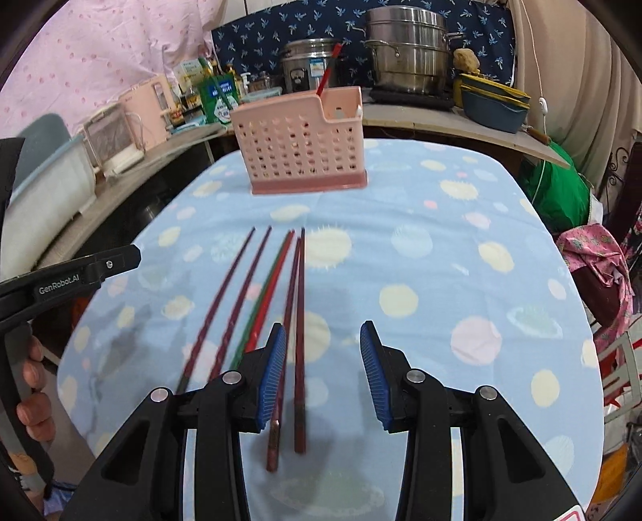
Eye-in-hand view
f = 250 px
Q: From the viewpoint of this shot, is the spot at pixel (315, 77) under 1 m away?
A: yes
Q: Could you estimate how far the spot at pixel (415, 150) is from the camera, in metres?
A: 0.438 m
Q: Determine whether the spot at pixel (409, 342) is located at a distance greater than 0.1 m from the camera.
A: yes
